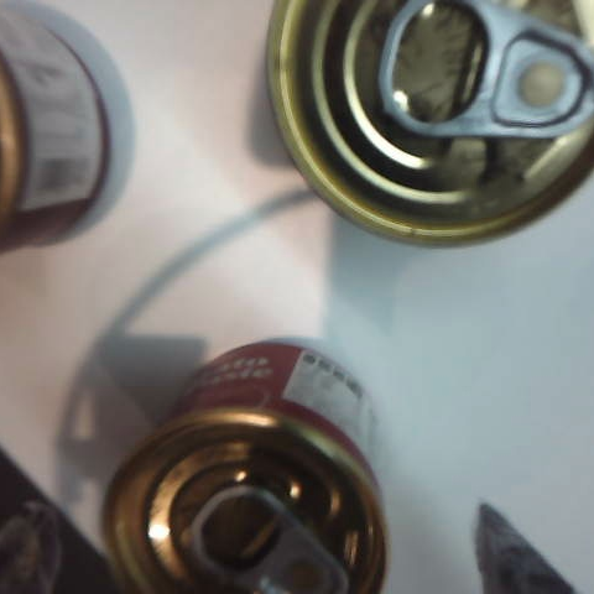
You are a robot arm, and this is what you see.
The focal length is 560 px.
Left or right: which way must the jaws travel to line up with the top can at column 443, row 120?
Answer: right
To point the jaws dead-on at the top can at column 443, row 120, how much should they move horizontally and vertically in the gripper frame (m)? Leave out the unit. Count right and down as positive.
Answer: (0.027, -0.060)
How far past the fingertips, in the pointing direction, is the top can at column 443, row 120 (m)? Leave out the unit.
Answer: 0.025
